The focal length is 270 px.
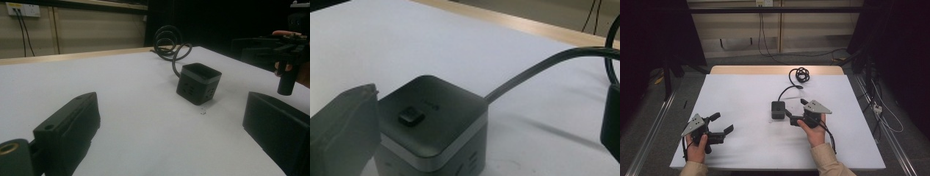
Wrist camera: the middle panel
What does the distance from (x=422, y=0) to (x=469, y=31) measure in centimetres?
23.7

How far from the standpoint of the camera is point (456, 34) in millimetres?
386

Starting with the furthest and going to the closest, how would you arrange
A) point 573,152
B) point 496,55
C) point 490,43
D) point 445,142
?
point 490,43 → point 496,55 → point 573,152 → point 445,142

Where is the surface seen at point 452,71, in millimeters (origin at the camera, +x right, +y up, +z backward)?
(-14, 19, -306)

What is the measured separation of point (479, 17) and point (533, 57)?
19.6 centimetres

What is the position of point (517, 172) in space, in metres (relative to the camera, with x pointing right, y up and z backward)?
(0.037, -0.060, -0.195)

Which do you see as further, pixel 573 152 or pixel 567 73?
pixel 567 73

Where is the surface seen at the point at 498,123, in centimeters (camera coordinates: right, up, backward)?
(2.9, -3.1, -23.6)

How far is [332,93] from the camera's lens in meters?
0.274

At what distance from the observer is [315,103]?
0.262 meters

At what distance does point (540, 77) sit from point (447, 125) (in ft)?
0.560

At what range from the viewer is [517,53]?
337mm

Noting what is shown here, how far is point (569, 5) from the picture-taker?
1.340 m

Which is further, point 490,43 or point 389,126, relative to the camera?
point 490,43

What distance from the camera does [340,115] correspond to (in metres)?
0.064

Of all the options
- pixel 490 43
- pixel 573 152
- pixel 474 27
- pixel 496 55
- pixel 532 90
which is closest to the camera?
pixel 573 152

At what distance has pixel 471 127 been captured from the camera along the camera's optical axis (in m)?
0.157

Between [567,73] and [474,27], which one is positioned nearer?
[567,73]

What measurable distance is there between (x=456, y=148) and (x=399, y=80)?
0.537ft

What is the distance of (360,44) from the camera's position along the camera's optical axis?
365mm

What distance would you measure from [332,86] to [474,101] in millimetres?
186

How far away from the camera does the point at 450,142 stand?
14.4 cm
